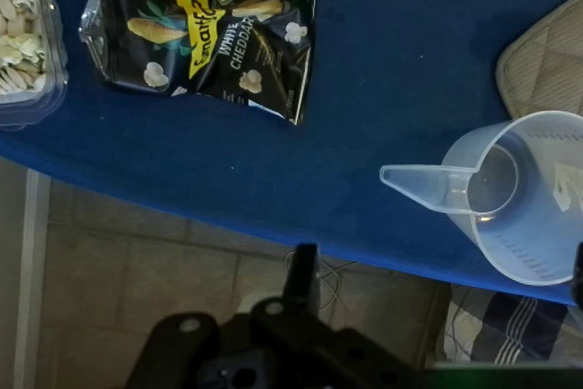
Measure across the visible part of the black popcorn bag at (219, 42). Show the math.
Actual span ≈ 18.1 cm
Opposite edges: (80, 29), (310, 51)
Apparent span = sqrt((310 - 80)^2 + (51 - 29)^2) = 231 px
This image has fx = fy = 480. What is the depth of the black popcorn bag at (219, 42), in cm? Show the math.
Depth = focal length * actual span / apparent span = 480 * 18.1 / 231 = 37.6 cm
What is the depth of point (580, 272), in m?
0.158
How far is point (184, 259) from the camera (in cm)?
134.7
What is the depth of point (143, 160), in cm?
42.2
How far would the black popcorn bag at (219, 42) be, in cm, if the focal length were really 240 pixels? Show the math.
Depth = focal length * actual span / apparent span = 240 * 18.1 / 231 = 18.8 cm
